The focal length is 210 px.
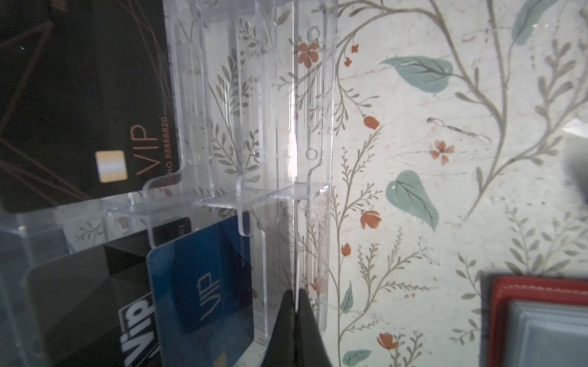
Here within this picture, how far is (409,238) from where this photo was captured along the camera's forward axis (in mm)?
121

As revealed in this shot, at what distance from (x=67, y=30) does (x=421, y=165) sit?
0.500 ft

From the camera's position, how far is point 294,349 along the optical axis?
67 millimetres

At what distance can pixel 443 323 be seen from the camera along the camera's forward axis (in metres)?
0.12

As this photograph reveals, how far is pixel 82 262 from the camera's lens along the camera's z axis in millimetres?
72

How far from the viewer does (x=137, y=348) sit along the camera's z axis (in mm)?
87

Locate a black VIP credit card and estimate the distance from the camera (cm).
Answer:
[79, 104], 6.8 cm

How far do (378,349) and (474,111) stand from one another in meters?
0.15

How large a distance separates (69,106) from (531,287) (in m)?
0.20

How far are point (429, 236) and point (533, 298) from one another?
0.167ft

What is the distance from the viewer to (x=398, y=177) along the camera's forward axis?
117mm

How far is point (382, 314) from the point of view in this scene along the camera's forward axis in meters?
0.13

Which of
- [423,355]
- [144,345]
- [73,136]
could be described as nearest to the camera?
[73,136]

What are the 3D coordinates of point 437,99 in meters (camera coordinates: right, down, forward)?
(0.073, -0.040, 0.105)

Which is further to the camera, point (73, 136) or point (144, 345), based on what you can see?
point (144, 345)

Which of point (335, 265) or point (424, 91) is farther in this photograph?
point (335, 265)

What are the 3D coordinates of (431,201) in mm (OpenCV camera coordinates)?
(76, 9, 114)

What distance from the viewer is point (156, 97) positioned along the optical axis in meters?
0.09
